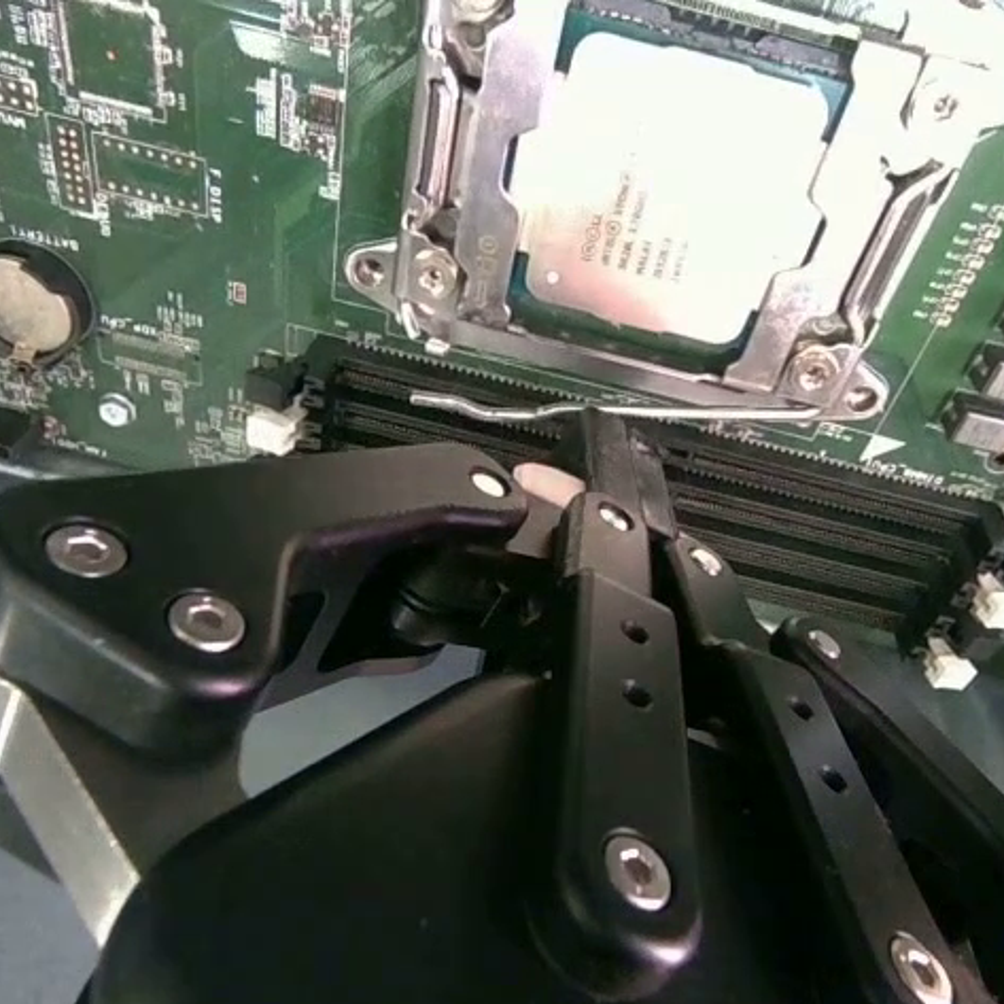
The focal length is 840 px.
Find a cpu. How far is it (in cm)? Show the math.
Pixel: (688, 179)
Edge pixels: (515, 156), (818, 224)
Size in pixels = √((818 - 515)² + (224 - 156)²) = 311 px
Actual size ≈ 5.0 cm
Depth = focal length × actual size / size in pixels = 840 × 5.0 / 311 = 13.5 cm
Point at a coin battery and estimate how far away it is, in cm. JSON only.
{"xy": [24, 302], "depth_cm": 16.2}
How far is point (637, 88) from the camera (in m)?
0.12
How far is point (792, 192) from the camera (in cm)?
13.2
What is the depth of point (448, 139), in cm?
13.4
